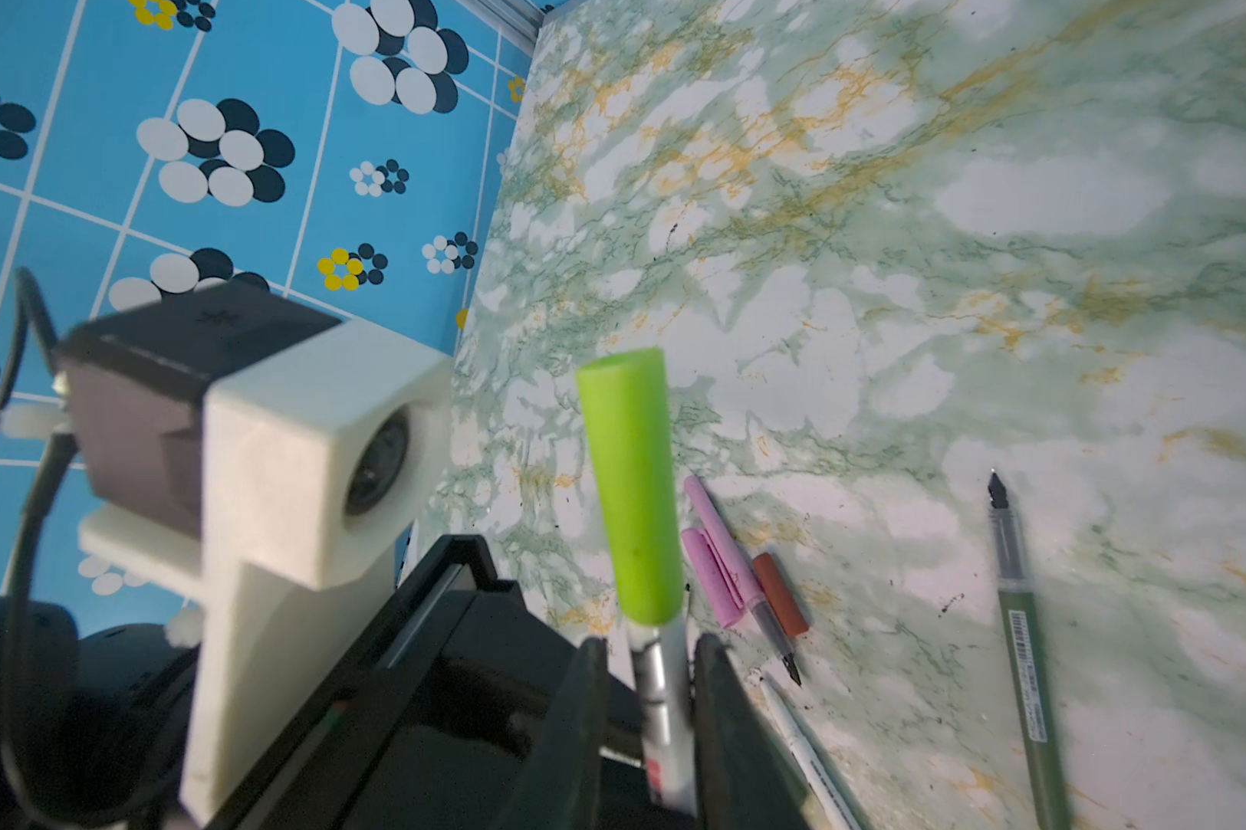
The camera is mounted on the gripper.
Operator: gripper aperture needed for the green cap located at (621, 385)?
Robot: I'd put it at 1.1 cm.
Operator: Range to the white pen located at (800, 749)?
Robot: Estimated at 25.3 cm.
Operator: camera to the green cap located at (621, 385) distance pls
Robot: Depth: 6.7 cm.
